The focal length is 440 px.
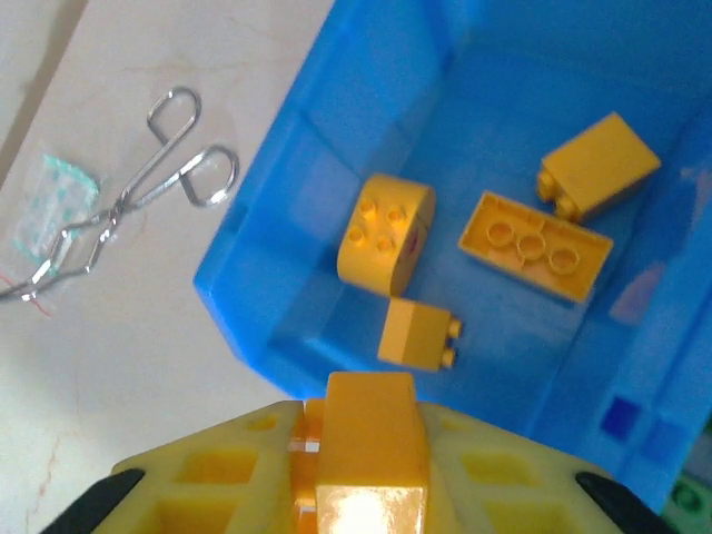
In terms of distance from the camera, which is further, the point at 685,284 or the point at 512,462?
the point at 685,284

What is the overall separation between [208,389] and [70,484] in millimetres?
137

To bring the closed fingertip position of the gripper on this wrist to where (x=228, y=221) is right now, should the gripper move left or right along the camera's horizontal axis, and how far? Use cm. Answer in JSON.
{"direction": "left", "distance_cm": 5.0}

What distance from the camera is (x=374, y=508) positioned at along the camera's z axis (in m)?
0.073

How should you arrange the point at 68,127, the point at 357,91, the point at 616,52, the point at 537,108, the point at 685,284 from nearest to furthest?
the point at 685,284 < the point at 357,91 < the point at 616,52 < the point at 537,108 < the point at 68,127

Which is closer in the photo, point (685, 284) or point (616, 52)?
point (685, 284)

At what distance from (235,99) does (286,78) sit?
4.3 centimetres

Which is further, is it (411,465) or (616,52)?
(616,52)

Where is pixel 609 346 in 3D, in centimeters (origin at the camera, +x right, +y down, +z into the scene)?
(8.4, 2.6, 14.2)

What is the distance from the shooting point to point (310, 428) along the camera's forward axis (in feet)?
0.281

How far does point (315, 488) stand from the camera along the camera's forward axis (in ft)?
0.253

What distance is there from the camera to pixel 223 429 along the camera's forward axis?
0.077m

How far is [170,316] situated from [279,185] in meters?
0.182

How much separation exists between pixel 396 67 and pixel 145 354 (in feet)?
0.838

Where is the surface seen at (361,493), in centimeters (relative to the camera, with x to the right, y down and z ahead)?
(0.1, 3.7, 7.2)

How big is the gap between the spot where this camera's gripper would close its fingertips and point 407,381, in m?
0.014

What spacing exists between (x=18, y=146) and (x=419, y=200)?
0.422 meters

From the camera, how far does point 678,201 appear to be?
155 mm

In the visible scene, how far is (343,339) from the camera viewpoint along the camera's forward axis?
26.0 centimetres

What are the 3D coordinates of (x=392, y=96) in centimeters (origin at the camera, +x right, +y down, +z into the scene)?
(1.9, -8.6, 22.0)

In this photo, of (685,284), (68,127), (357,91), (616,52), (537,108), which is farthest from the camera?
(68,127)

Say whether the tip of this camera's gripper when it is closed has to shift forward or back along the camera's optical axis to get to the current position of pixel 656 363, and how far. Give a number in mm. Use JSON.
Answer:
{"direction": "forward", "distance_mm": 21}

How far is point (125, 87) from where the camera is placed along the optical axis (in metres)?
0.367

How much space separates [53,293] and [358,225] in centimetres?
28.5

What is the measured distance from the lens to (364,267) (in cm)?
22.2

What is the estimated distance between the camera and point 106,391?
0.320 meters

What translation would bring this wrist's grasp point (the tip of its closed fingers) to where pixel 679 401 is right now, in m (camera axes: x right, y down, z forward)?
(0.083, 0.001, 0.018)
